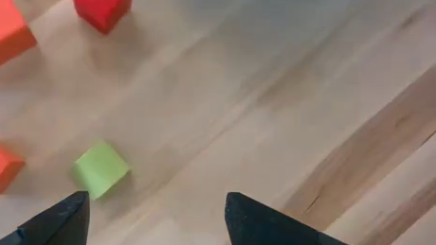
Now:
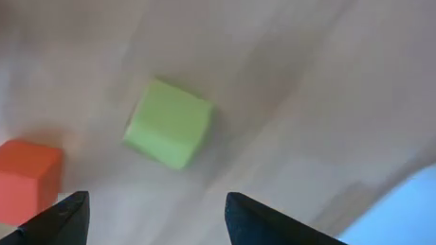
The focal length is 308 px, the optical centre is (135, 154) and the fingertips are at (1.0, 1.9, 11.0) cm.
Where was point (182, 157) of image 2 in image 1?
[102, 190]
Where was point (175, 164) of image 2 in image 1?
[97, 193]
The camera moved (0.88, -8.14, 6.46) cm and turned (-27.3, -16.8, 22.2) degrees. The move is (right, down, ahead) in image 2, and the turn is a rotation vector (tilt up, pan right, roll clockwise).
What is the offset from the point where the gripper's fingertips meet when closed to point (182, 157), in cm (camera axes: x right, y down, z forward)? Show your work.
In image 1: (102, 190)
Lens distortion: small
Without the rotation = (102, 190) rotated by (27.3, 16.8, -22.2) degrees = (180, 32)
Parallax in y = 32 - 157 = -125 px
Pixels from centre = 32 - 154 = -122 px
Depth = (focal length * move down - pixels from centre * move ahead) / parallax = (308 * (-8.14) - (-122) * 6.46) / (-125) = (-2507.12 - (-788.12)) / (-125) = -1719 / (-125) = 13.8 cm
Right of the camera = (x - centre x) * depth / focal length = (182 - 135) * 13.8 / 308 = 2.1 cm
Down from the camera = (y - centre y) * depth / focal length = (157 - 154) * 13.8 / 308 = 0.1 cm
Offset = (right, down, depth) - fingertips = (2.1, 0.1, 13.8) - (1.0, 1.9, 11.0) = (1.1, -1.8, 2.8) cm
If I closed now, would that point be between the fingertips? no
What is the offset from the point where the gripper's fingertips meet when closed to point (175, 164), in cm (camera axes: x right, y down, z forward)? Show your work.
In image 1: (97, 193)
Lens distortion: small
Without the rotation = (97, 193) rotated by (27.3, 16.8, -22.2) degrees = (176, 38)
Parallax in y = 38 - 164 = -126 px
Pixels from centre = 38 - 154 = -116 px
Depth = (focal length * move down - pixels from centre * move ahead) / parallax = (308 * (-8.14) - (-116) * 6.46) / (-126) = (-2507.12 - (-749.36)) / (-126) = -1757.76 / (-126) = 14.0 cm
Right of the camera = (x - centre x) * depth / focal length = (175 - 135) * 14.0 / 308 = 1.8 cm
Down from the camera = (y - centre y) * depth / focal length = (164 - 154) * 14.0 / 308 = 0.5 cm
Offset = (right, down, depth) - fingertips = (1.8, 0.5, 14.0) - (1.0, 1.9, 11.0) = (0.8, -1.4, 3.0) cm
If I closed now, would that point be between the fingertips? no
